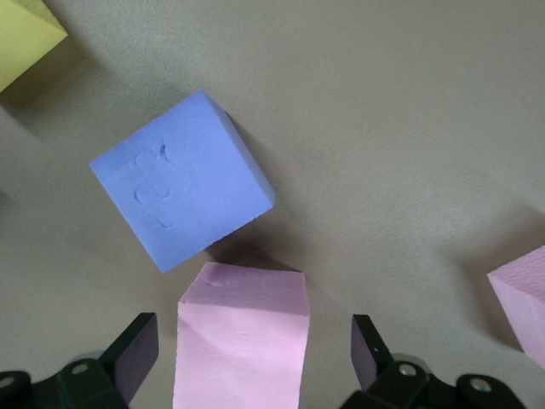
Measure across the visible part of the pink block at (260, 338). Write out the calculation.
Physical size: about 5.8 cm
Endpoints: (178, 334), (306, 341)
Apparent size = sqrt((306 - 178)^2 + (341 - 334)^2) = 128 px
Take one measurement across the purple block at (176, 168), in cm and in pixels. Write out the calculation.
Physical size: about 5.8 cm
Endpoints: (148, 125), (222, 237)
Apparent size = sqrt((222 - 148)^2 + (237 - 125)^2) = 134 px
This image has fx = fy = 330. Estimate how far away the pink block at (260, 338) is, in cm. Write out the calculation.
Depth = focal length * physical size / apparent size = 330 * 5.8 / 128 = 15.0 cm
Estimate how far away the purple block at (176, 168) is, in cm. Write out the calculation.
Depth = focal length * physical size / apparent size = 330 * 5.8 / 134 = 14.3 cm
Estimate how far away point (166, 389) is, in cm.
22.5
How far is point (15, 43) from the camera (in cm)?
17.7
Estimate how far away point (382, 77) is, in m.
0.194
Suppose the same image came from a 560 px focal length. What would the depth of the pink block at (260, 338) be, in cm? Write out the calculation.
Depth = focal length * physical size / apparent size = 560 * 5.8 / 128 = 25.4 cm
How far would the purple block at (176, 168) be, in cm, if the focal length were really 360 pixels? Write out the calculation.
Depth = focal length * physical size / apparent size = 360 * 5.8 / 134 = 15.6 cm
